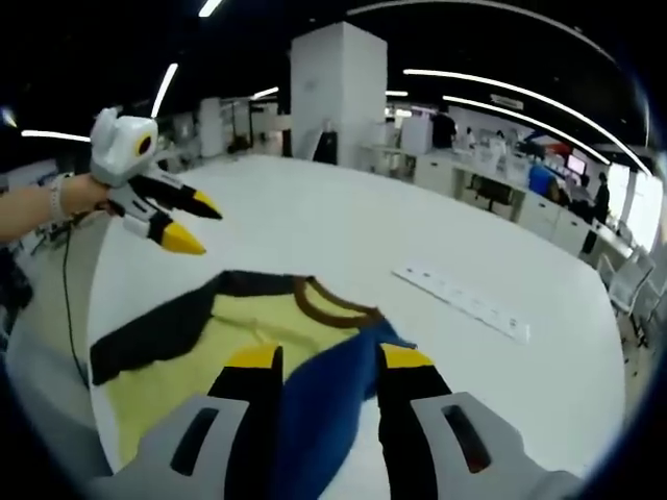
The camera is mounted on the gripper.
- So how far away from us is point 227,216 in this picture, in inches? Answer in JSON.
- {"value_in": 24.0}
- Who's closer to the camera, point 372,73 or point 195,126? Answer in JSON.
- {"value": "point 372,73"}
- What's the camera depth reading for point 286,349, in inches? Answer in JSON.
- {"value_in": 10.1}
- Determine whether point 436,199 is located at a distance greater than 10 inches from the camera. Answer in JSON.
- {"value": true}
- What's the distance between point 372,73 and point 256,311, in inches? Answer in JSON.
- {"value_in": 133.6}
